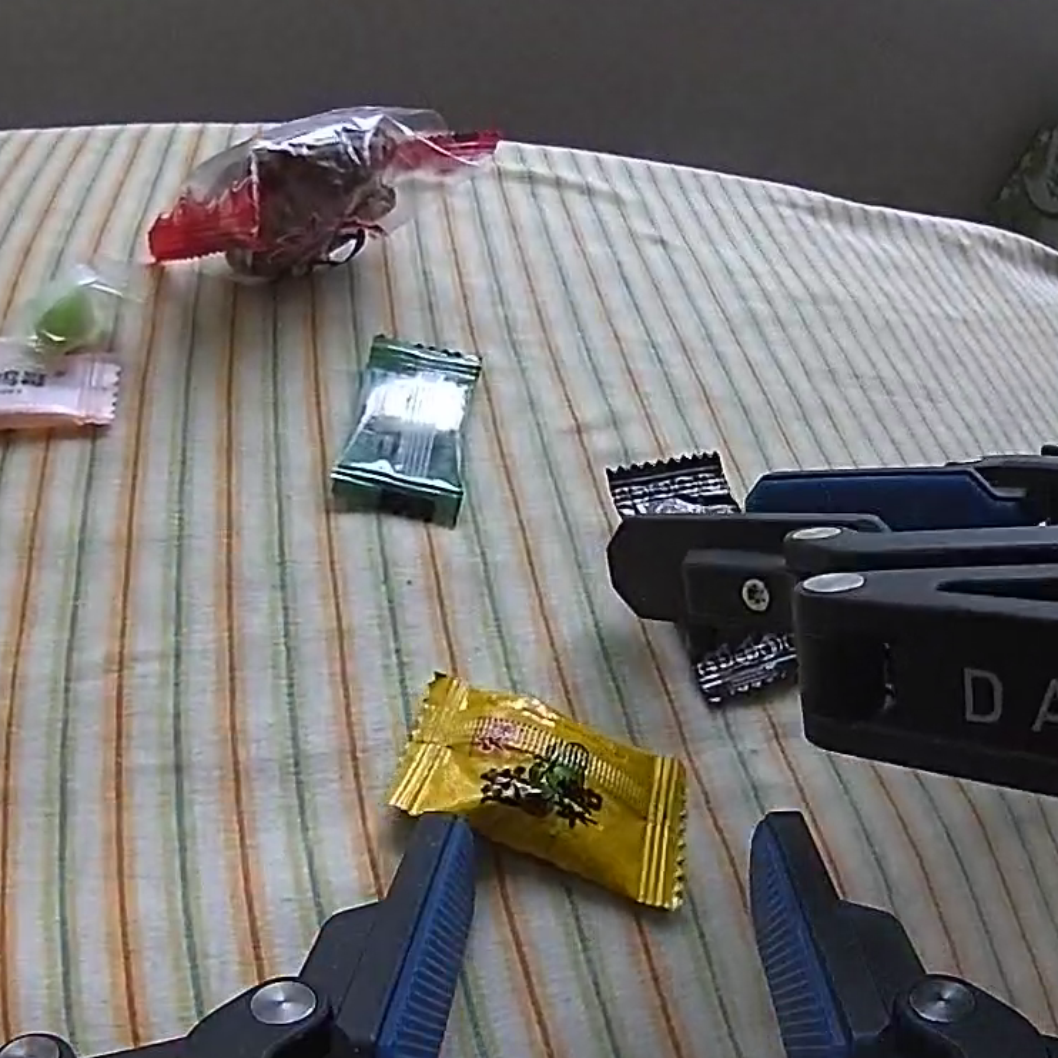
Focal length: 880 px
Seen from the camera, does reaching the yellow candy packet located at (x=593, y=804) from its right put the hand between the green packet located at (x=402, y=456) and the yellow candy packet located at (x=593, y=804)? No
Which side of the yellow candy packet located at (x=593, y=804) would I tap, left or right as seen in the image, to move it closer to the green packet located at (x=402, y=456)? Right
